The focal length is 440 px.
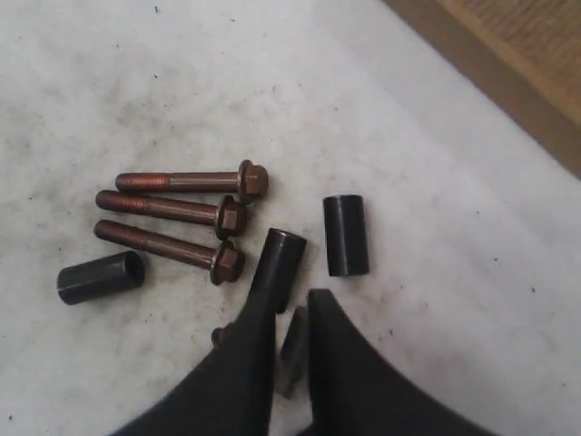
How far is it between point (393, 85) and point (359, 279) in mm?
90

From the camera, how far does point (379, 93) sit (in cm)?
20.7

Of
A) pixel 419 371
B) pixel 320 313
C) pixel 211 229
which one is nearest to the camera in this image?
pixel 320 313

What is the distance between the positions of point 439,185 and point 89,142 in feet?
0.563

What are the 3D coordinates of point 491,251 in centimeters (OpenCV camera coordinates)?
(8.5, 2.3, 19.1)

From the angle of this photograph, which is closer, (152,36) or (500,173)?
(500,173)

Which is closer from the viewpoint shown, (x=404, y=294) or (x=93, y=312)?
(x=404, y=294)

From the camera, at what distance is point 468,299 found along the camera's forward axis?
19.0cm

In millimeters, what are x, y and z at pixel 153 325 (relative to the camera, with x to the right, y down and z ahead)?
(-64, 60, 210)

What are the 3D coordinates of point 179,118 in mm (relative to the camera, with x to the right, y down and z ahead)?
(-55, -39, 221)

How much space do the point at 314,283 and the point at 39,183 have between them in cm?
14.8

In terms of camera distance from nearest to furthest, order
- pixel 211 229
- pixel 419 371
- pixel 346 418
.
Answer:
pixel 346 418
pixel 419 371
pixel 211 229

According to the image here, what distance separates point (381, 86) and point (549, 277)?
109 millimetres

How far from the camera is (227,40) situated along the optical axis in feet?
0.728

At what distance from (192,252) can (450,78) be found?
0.460 ft

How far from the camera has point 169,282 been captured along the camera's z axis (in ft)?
0.694

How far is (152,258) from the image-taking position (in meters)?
0.214

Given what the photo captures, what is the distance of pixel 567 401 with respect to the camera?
179mm

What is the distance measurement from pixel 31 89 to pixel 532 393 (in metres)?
0.276

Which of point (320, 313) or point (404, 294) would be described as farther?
point (404, 294)

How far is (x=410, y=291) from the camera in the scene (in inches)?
7.64

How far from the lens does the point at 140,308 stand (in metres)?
0.212

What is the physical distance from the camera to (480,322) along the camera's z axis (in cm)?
18.8
